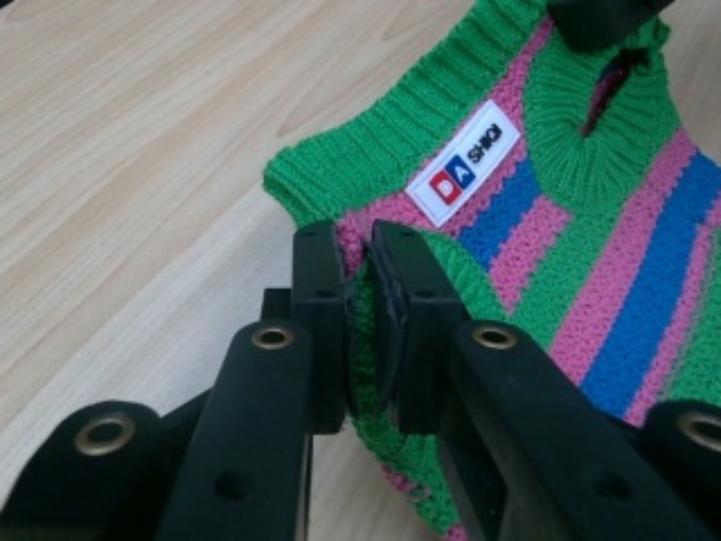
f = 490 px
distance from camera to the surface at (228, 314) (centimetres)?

16.1 centimetres

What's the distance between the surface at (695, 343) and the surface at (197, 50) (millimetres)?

231 millimetres

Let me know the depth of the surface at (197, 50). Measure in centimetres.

22.9 centimetres

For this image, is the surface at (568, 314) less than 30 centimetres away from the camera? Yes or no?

Yes

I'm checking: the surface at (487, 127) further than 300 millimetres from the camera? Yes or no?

No

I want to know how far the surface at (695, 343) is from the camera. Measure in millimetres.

150 millimetres

